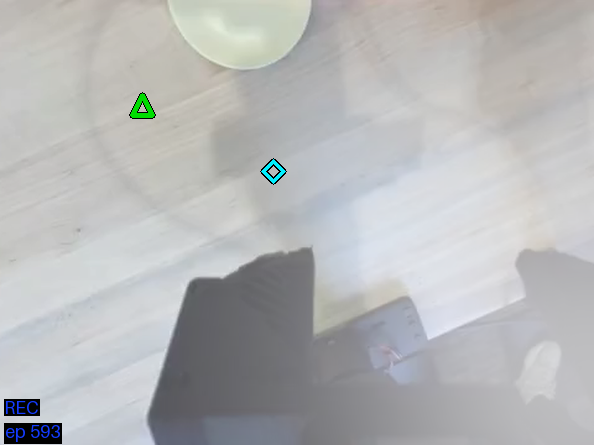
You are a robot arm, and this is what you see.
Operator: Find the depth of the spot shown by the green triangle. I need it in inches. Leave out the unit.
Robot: 15.6
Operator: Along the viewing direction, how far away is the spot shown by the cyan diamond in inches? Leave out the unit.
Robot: 16.9
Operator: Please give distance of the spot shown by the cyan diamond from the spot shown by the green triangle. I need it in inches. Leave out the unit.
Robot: 5.0
